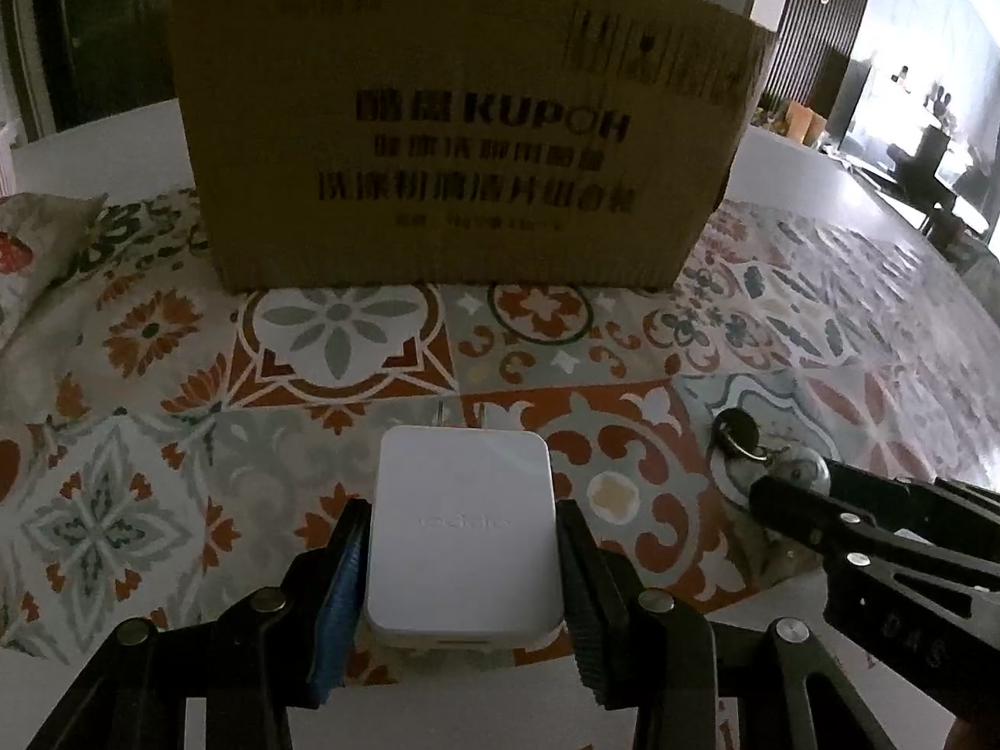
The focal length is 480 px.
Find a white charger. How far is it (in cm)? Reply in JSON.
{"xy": [464, 562], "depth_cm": 9.9}
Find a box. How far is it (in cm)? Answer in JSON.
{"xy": [395, 112], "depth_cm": 14.5}
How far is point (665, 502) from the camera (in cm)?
15.8
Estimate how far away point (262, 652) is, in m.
0.062
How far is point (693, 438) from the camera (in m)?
0.177
